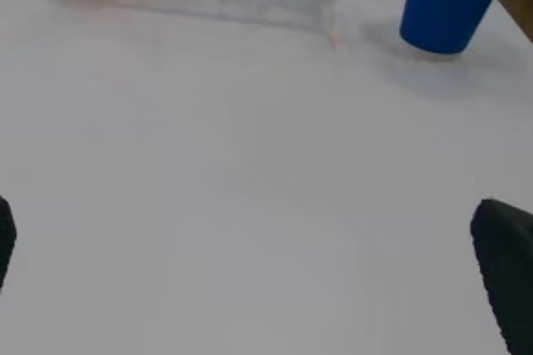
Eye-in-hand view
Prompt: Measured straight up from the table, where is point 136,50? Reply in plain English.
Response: Relative to the table, the height of point 136,50 is 0.0cm.

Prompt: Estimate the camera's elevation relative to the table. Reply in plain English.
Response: The camera is 22.4cm above the table.

